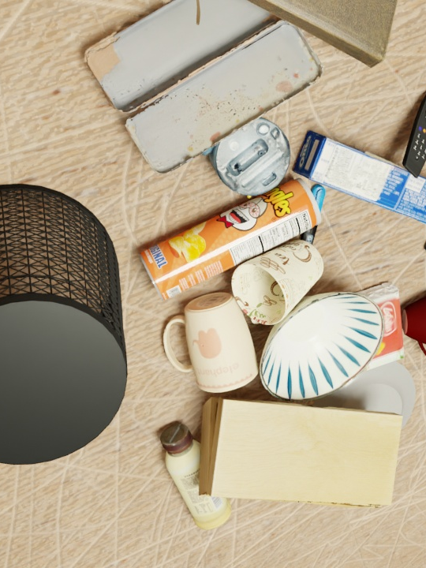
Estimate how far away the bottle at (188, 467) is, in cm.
98.7
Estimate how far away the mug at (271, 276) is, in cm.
89.4
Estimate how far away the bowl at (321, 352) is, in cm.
94.0
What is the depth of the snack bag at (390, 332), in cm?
100.2
